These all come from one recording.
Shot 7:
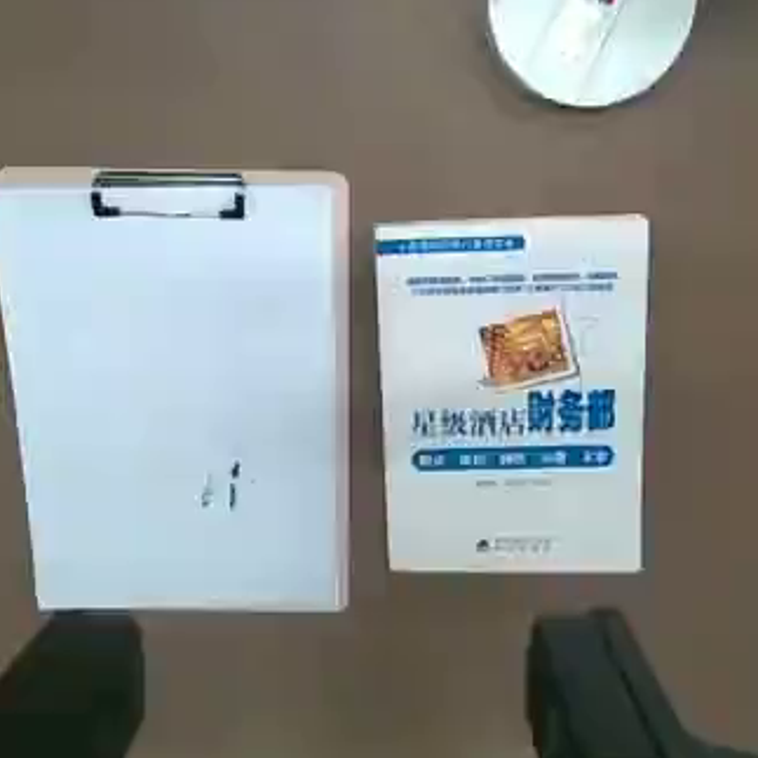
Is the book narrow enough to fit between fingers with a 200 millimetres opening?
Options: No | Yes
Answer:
Yes
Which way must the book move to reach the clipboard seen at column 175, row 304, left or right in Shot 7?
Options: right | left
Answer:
left
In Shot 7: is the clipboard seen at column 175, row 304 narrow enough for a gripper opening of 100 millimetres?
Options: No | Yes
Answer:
No
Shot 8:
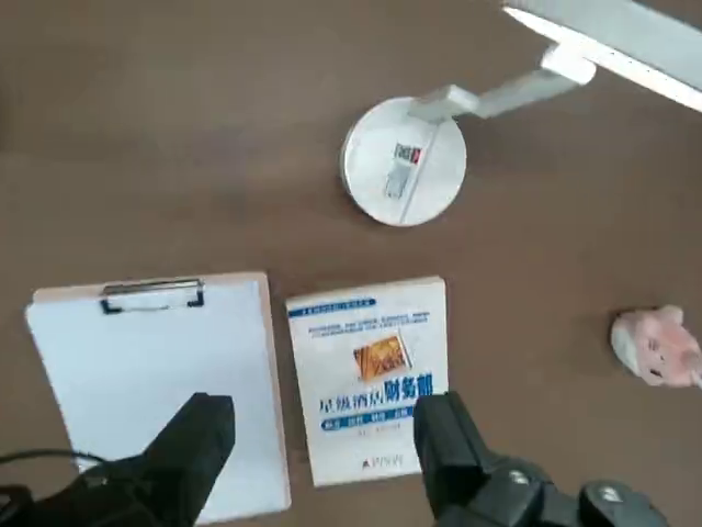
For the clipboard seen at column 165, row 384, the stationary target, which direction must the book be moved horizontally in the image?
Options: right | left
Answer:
left
